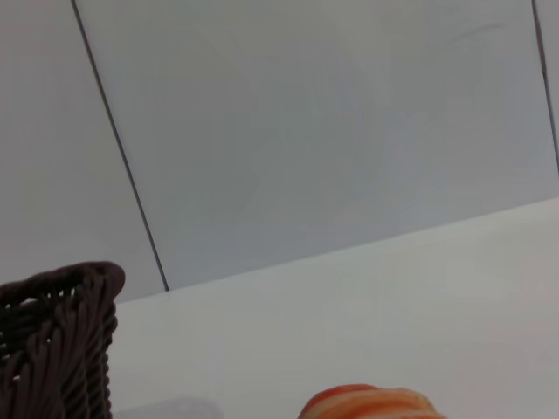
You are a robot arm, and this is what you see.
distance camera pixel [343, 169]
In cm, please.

54.1

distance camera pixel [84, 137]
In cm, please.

53.1

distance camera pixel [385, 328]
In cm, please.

41.5

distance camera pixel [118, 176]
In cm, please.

54.5

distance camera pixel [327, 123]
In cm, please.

52.5

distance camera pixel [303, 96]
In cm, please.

51.5

